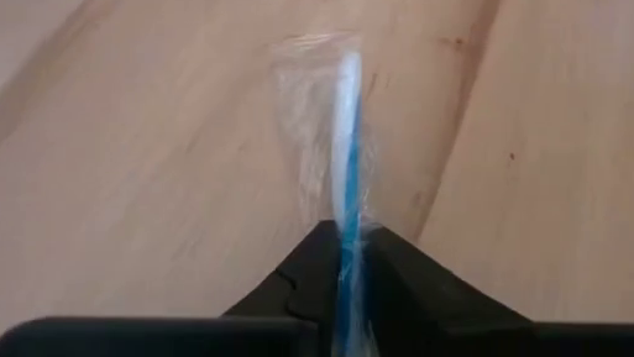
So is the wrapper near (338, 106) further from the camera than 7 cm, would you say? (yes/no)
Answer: yes
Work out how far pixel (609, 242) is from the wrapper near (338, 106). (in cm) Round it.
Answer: 8 cm
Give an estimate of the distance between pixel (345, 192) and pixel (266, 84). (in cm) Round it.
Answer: 4 cm
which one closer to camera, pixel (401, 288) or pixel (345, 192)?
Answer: pixel (401, 288)
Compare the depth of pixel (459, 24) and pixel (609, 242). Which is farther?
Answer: pixel (459, 24)
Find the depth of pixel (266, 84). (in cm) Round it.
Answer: 11 cm
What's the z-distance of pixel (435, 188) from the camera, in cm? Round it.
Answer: 11 cm
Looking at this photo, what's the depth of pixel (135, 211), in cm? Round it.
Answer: 10 cm
